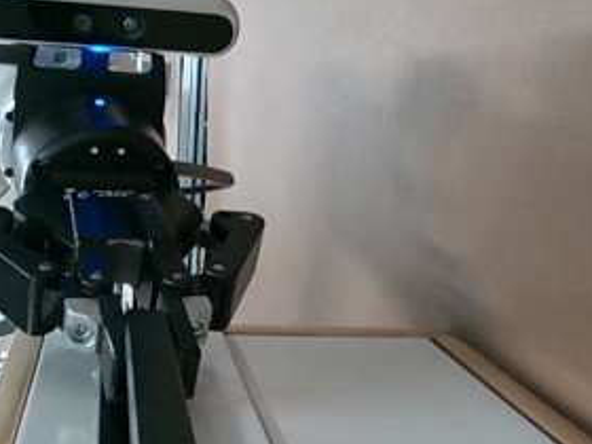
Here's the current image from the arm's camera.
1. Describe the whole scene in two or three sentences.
A black robotic gripper with a camera mounted above it hangs over a pale, flat surface with a wooden-looking edge. Small blue lights glow on the device, and a vertical metal post stands behind it. The plain wall in the background has soft shadows on it.
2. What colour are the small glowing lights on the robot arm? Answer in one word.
Blue
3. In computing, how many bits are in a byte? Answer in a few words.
Eight bits
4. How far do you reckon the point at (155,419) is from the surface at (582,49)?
about 20.4 cm
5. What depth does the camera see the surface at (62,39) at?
about 30.4 cm
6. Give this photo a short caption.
Black robot gripper above a pale tabletop
